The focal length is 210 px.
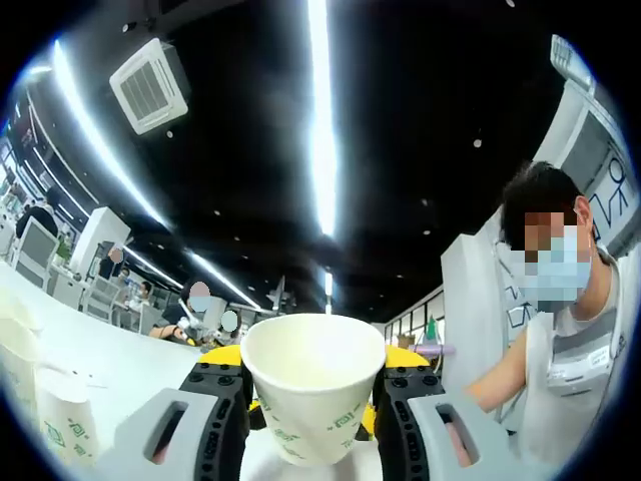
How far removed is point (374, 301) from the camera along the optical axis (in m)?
5.31

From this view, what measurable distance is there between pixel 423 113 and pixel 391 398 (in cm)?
214.2

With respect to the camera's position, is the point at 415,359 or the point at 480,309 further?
the point at 480,309

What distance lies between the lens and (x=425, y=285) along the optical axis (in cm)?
431.3

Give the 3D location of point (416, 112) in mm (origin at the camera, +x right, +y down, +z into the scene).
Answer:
(896, -1254, 1487)

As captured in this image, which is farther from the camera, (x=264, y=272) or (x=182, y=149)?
(x=264, y=272)

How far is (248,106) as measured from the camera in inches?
64.44

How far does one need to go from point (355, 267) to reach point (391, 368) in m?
3.98

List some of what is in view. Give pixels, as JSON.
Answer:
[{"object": "cup", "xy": [312, 385]}, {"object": "person", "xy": [567, 342]}, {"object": "white table", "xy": [131, 361]}]

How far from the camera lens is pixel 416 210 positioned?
2.59m

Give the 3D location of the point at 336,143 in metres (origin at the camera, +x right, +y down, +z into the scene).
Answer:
(0.184, -1.073, 1.949)

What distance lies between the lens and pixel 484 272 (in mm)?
2135

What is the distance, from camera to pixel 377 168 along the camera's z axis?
2.14 m

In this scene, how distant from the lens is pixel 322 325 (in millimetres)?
126

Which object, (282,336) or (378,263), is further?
(378,263)

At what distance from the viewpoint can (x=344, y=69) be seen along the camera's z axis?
4.166ft

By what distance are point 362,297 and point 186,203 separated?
4.36m

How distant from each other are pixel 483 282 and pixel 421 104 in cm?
219.8
